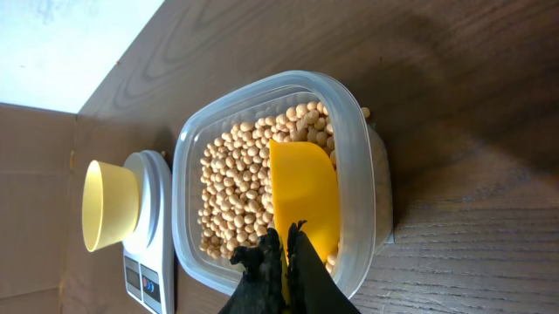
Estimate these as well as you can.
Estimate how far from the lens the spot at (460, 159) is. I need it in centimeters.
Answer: 14.6 centimeters
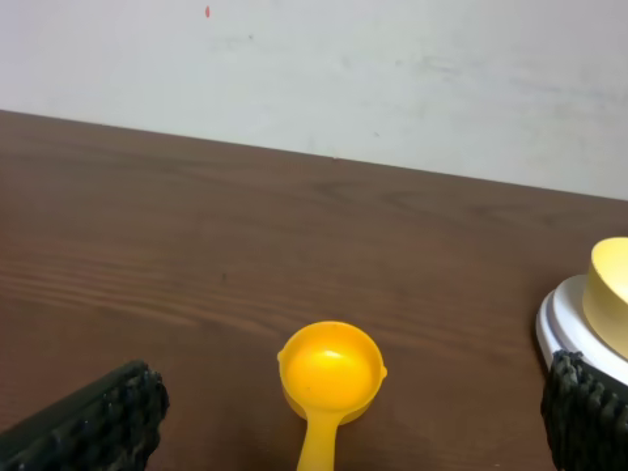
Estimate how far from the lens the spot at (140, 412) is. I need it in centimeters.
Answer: 9.0 centimeters
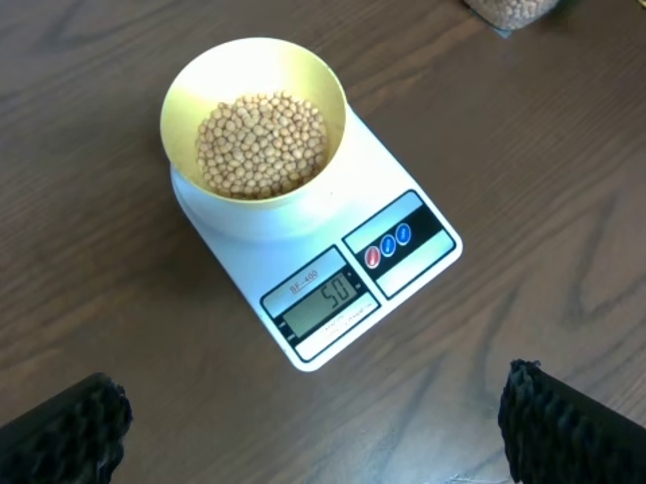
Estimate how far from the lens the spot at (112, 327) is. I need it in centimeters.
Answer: 31.7 centimeters
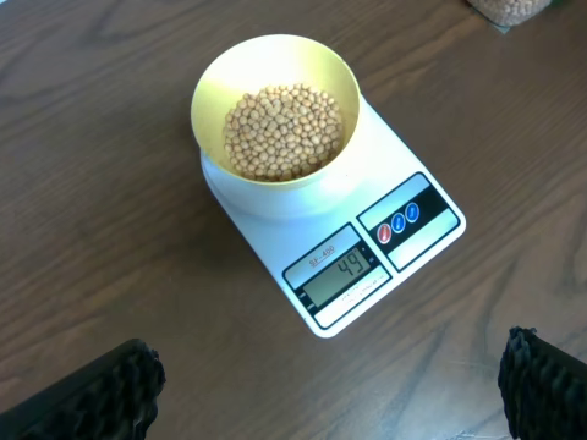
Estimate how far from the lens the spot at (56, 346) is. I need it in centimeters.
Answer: 33.0 centimeters
